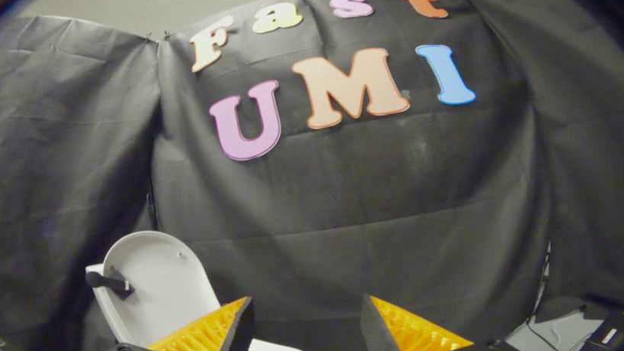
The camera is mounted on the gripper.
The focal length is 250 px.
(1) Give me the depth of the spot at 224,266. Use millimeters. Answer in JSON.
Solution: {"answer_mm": 844}
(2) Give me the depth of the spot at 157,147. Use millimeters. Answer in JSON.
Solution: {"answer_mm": 948}
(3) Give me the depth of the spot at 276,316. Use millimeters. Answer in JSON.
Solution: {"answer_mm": 781}
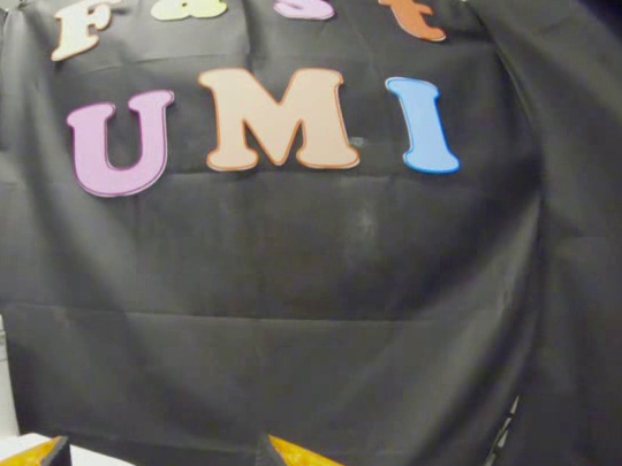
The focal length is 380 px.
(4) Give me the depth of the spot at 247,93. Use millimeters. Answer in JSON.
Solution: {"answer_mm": 841}
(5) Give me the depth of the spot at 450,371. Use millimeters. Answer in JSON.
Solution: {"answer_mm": 825}
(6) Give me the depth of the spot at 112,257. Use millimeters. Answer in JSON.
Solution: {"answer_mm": 787}
